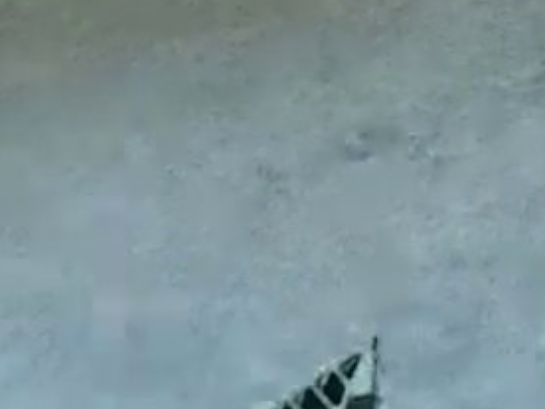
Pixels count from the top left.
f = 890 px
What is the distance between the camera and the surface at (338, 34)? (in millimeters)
360 mm

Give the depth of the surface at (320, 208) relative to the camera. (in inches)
11.8 in

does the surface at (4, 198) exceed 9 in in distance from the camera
yes

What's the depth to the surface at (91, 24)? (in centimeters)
42.2 cm

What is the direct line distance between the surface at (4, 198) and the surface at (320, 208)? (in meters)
0.129 m

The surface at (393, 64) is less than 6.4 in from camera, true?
no

